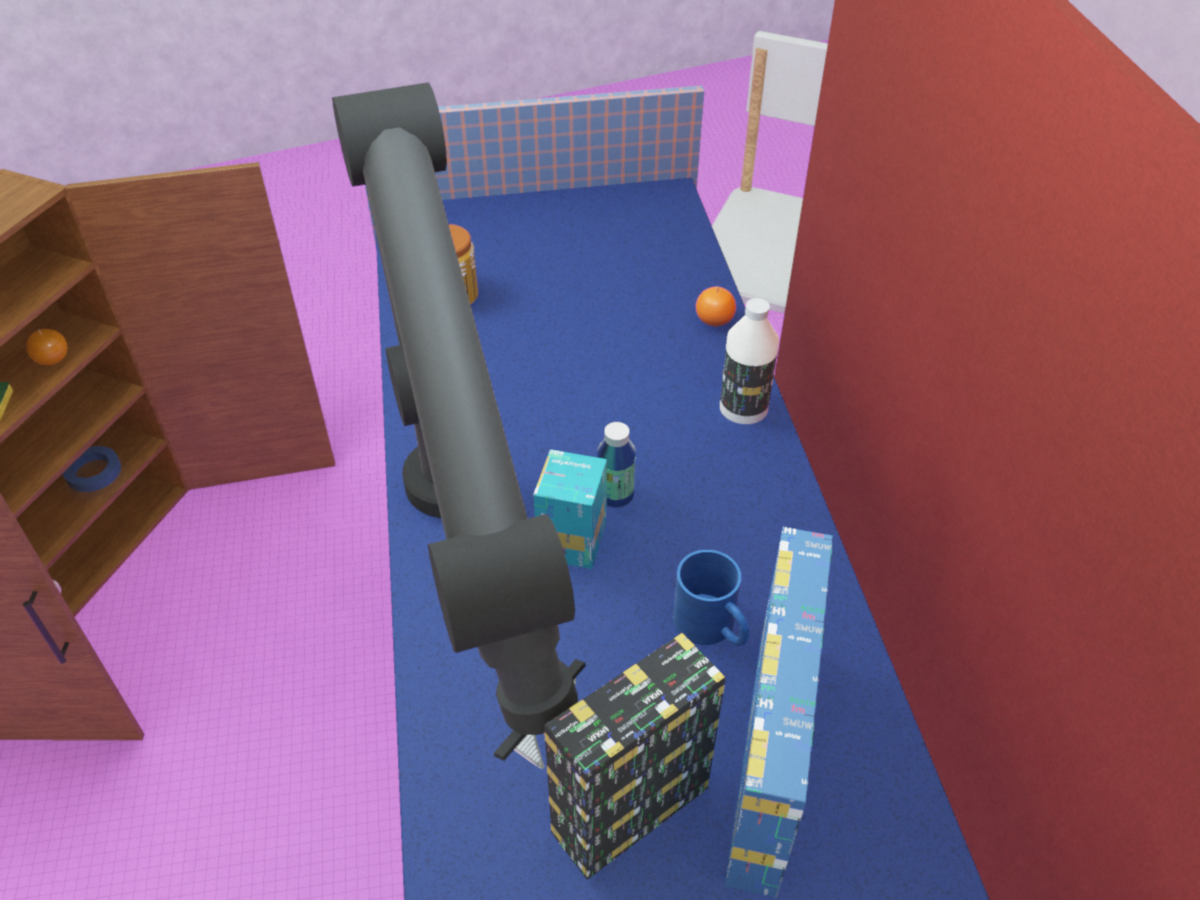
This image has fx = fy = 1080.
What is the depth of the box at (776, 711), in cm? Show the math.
True size ≈ 5.6 cm
Endpoints: (751, 708), (814, 717)
Size in pixels = √((814 - 751)² + (717 - 708)²) = 64 px
Distance from the camera = focal length × true size / size in pixels = 1080 × 5.6 / 64 = 94.5 cm
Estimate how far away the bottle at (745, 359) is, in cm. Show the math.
True size ≈ 6.5 cm
Endpoints: (725, 357), (774, 364)
Size in pixels = √((774 - 725)² + (364 - 357)²) = 49 px
Distance from the camera = focal length × true size / size in pixels = 1080 × 6.5 / 49 = 143.3 cm
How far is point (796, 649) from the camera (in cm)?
101.8
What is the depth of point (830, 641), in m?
1.27
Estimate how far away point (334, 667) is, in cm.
225.1
